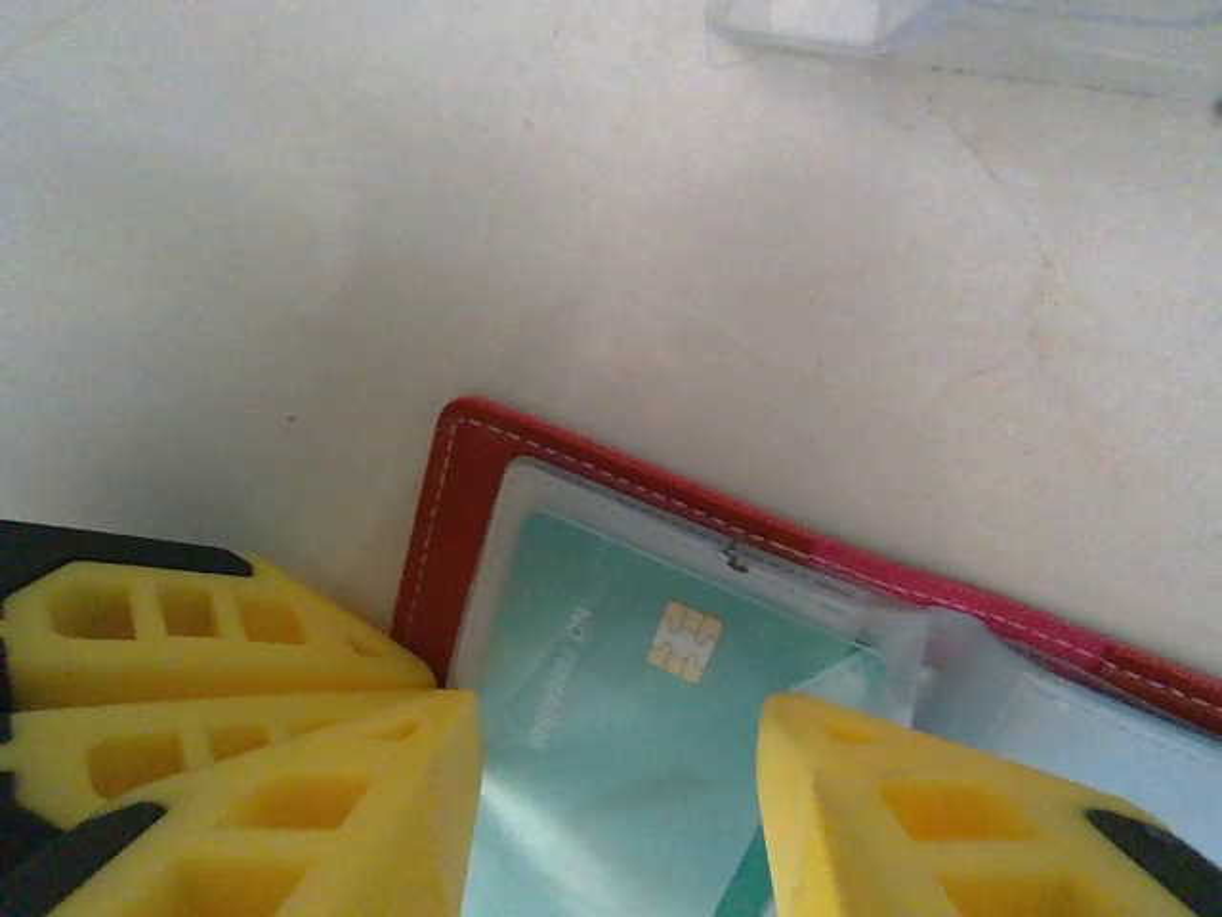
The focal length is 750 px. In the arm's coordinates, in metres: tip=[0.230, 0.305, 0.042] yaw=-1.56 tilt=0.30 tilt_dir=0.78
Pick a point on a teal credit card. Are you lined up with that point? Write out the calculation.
Teal credit card: at (631, 677)
Where the gripper would land: (641, 660)
Gap right in the picture ≈ -0.002 m
Gap up in the picture ≈ -0.003 m
Picture right, in the arm's axes = (cos(yaw), sin(yaw)) = (cos(-1.56), sin(-1.56)) = (0.011, -1.000)
Picture up, in the arm's axes = (-sin(yaw), cos(yaw)) = (1.000, 0.011)
Move = gap right * picture right + gap up * picture up = -0.002 * (0.011, -1.000) + (-0.003) * (1.000, 0.011) = (-0.003, 0.002) m
New position = tip + move = (0.230, 0.305) + (-0.003, 0.002) = (0.227, 0.307) m
Distance to move = sqrt((-0.003)^2 + 0.002^2) = 0.004 m
Lined up (within 0.02 m)? 0.004 < 0.02, so yes
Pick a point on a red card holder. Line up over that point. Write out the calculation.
Red card holder: at (485, 434)
Where the gripper would land: (641, 660)
Gap right in the picture ≈ -0.027 m
Gap up in the picture ≈ 0.030 m
Picture right, in the arm's axes = (cos(yaw), sin(yaw)) = (cos(-1.56), sin(-1.56)) = (0.011, -1.000)
Picture up, in the arm's axes = (-sin(yaw), cos(yaw)) = (1.000, 0.011)
Move = gap right * picture right + gap up * picture up = -0.027 * (0.011, -1.000) + 0.030 * (1.000, 0.011) = (0.030, 0.027) m
New position = tip + move = (0.230, 0.305) + (0.030, 0.027) = (0.260, 0.332) m
Distance to move = sqrt(0.030^2 + 0.027^2) = 0.040 m
Lined up to begin with (within 0.02 m)? 0.040 >= 0.02, so no
